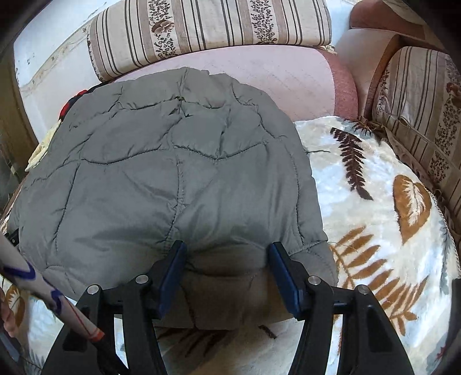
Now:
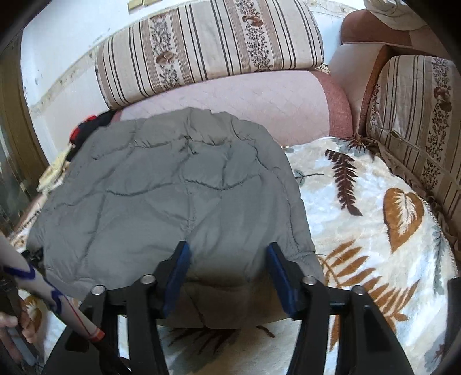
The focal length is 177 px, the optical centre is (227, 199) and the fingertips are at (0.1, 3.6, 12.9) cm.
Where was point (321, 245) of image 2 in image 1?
[330, 229]
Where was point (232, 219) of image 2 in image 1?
[231, 196]
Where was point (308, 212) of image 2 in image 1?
[317, 191]
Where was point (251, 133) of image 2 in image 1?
[253, 98]
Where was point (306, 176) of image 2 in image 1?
[310, 152]
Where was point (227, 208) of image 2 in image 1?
[224, 183]
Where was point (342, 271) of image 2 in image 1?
[353, 261]
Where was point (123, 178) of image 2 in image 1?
[101, 144]
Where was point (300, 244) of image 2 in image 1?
[308, 232]
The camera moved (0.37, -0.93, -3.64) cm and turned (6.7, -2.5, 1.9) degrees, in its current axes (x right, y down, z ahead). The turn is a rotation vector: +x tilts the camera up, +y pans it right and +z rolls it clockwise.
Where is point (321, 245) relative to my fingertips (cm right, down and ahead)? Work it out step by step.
Match in image 1: (330, 229)
Lens distortion: significant, but it mostly cancels in the depth
With the camera's turn undone = (330, 229) rotated by (-6.7, 2.5, -1.9) degrees = (345, 248)
Shift in x = 345 - 321 = 24 px
Pixels from centre = 345 - 227 = 118 px
Depth = (focal length * move right - pixels from centre * move ahead) / shift = (177 * 0.37 - 118 * (-3.64)) / 24 = (65.49 - (-429.52)) / 24 = 495.01 / 24 = 20.6 cm
Right of the camera: about 12.4 cm
Down from the camera: about 6.1 cm
Offset = (right, down, depth) - fingertips = (12.4, 6.1, 20.6) - (0.1, 3.6, 12.9) = (12.3, 2.5, 7.7) cm
Between the fingers? no
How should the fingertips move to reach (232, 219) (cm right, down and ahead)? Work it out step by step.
Match in image 1: (231, 196)
Lens distortion: small
With the camera's turn undone = (231, 196) rotated by (-6.7, 2.5, -1.9) degrees = (239, 217)
Shift in x = 239 - 232 = 7 px, too small to triangulate
Estimated depth: about 14.8 cm
Right of the camera = (x - centre x) * depth / focal length = (232 - 227) * 14.8 / 177 = 0.4 cm
Down from the camera = (y - centre y) * depth / focal length = (219 - 199) * 14.8 / 177 = 1.7 cm
Offset = (right, down, depth) - fingertips = (0.4, 1.7, 14.8) - (0.1, 3.6, 12.9) = (0.3, -1.9, 1.9) cm
Between the fingers? no
